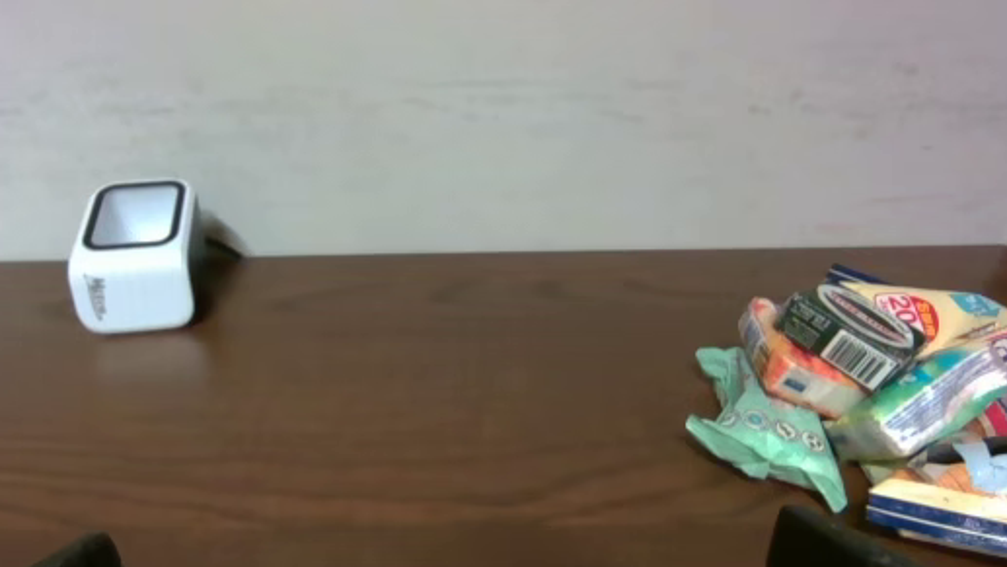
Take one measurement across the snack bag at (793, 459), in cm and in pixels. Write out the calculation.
Real span: about 9.7 cm
Endpoints: (715, 391), (844, 503)
Span in pixels = sqrt((844 - 715)^2 + (503 - 391)^2) = 171 px
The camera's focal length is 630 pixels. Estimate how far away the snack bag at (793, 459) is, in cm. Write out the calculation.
Distance from the camera = focal length * real span / span in pixels = 630 * 9.7 / 171 = 35.7 cm
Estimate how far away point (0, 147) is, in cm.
56.3
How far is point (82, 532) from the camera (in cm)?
32.2
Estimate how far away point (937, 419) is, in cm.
31.2
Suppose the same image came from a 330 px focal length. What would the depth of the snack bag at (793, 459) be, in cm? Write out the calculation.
Distance from the camera = focal length * real span / span in pixels = 330 * 9.7 / 171 = 18.7 cm
